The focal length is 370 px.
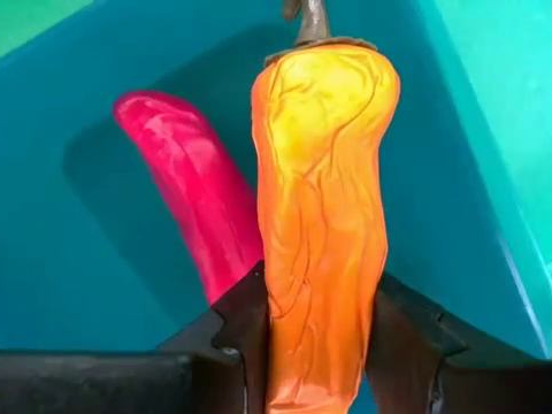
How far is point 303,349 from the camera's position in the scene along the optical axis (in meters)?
0.076

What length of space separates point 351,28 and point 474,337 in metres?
0.127

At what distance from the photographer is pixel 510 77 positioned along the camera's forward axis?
0.164m

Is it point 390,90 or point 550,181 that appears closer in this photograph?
point 390,90

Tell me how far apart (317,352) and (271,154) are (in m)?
0.042

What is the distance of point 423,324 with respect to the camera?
6.5 cm

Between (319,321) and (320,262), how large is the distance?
0.040 feet

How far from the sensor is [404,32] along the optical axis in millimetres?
150

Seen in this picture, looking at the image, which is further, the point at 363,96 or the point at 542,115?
the point at 542,115

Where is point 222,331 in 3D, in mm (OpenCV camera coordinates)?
(-9, 22, 64)

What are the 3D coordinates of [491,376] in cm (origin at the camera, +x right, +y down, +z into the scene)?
(2.5, 2.0, 4.3)

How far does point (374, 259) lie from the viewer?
79mm

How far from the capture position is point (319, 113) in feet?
0.251

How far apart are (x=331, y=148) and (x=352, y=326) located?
3.7cm

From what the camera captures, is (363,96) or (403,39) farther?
(403,39)

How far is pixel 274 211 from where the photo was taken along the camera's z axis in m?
0.079

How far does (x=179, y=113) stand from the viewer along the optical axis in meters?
0.123

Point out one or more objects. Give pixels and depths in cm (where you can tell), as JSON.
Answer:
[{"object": "red pepper", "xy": [190, 189], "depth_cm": 12.2}, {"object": "stem", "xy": [314, 23]}, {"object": "long orange wrinkled toy vegetable", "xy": [323, 197], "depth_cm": 7.7}]
